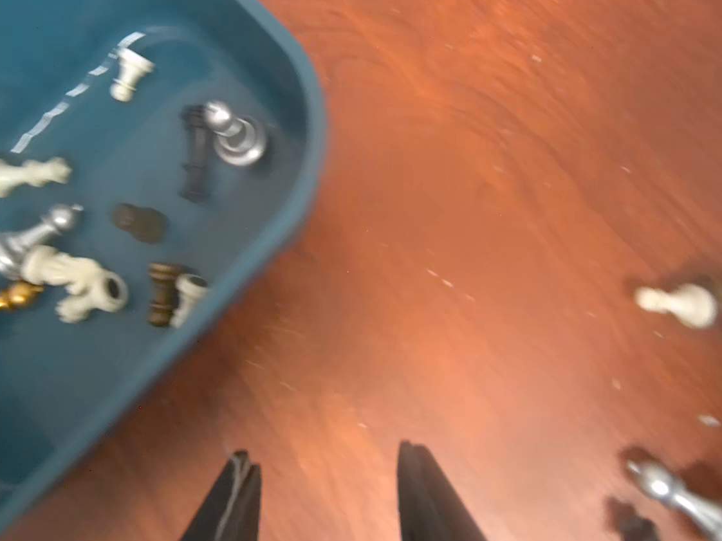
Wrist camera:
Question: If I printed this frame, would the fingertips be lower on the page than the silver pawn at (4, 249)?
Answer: Yes.

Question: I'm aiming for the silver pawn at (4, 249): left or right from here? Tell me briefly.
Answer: Hmm, left.

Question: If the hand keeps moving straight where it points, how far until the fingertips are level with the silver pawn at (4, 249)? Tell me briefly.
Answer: I'd say 4 inches.

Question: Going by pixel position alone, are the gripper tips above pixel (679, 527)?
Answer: Yes.

